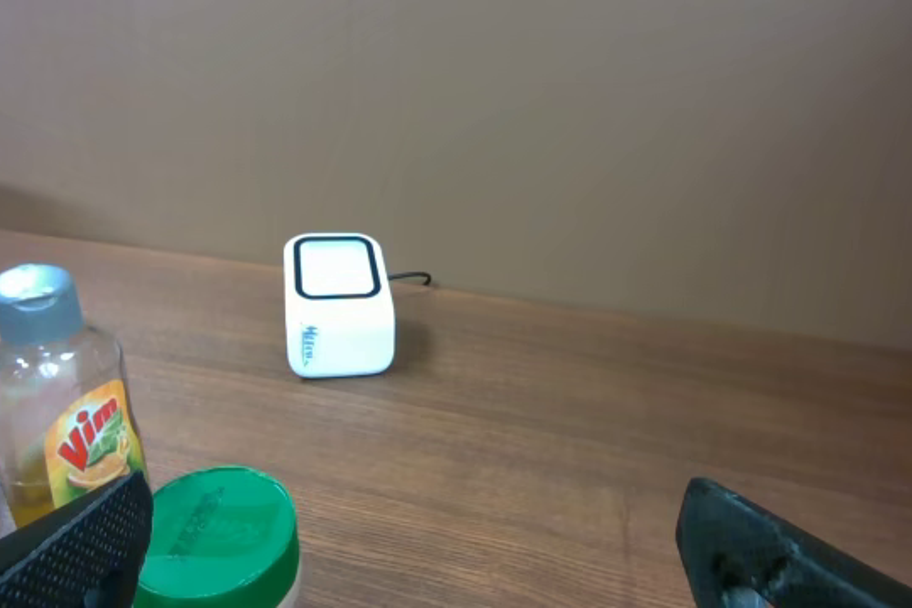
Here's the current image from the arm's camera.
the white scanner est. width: 87 millimeters
